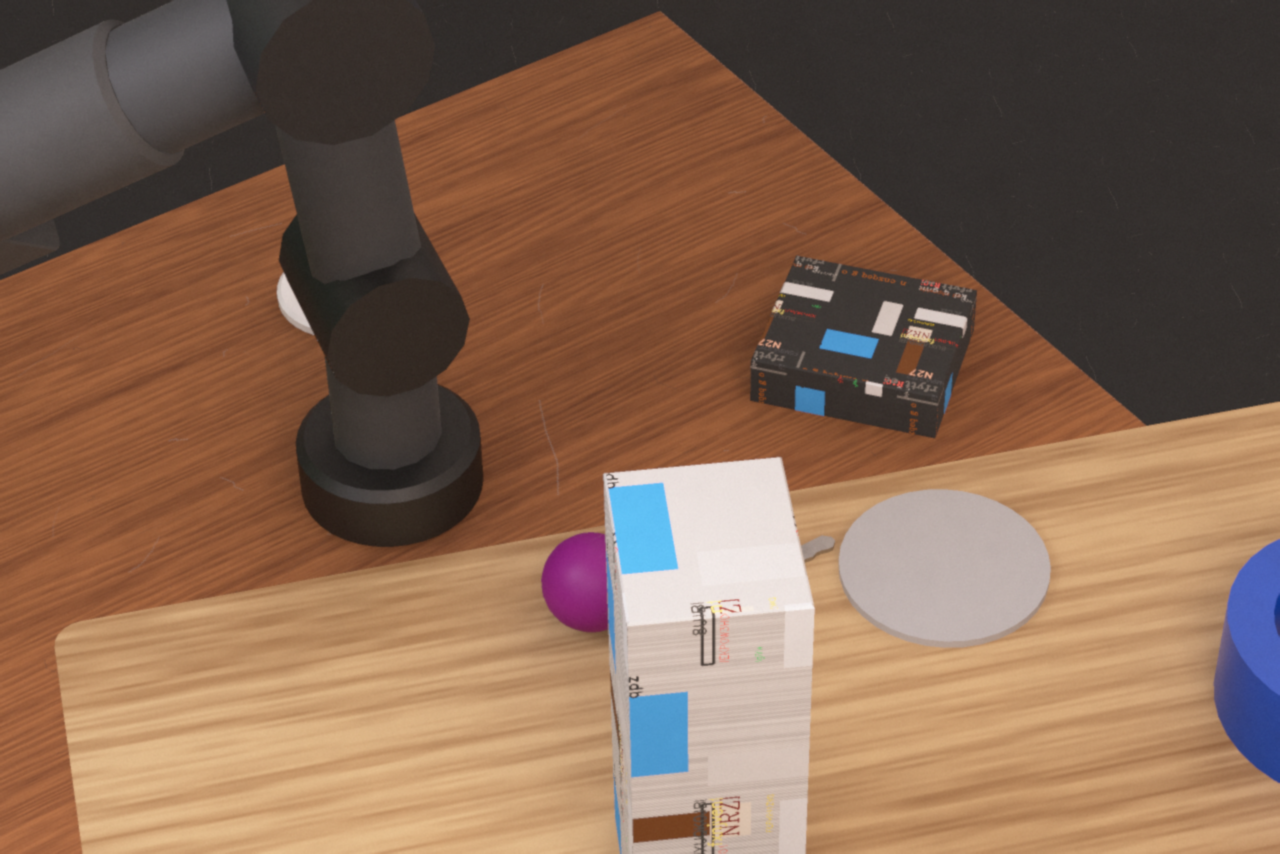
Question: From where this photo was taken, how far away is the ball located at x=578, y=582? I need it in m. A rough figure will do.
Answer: ~1.3 m

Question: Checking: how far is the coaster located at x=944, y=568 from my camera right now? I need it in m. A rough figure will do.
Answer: ~1.3 m

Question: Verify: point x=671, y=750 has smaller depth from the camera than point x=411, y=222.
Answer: Yep

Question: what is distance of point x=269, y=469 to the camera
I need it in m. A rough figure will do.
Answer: ~1.4 m

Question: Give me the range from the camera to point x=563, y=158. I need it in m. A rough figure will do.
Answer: ~1.5 m

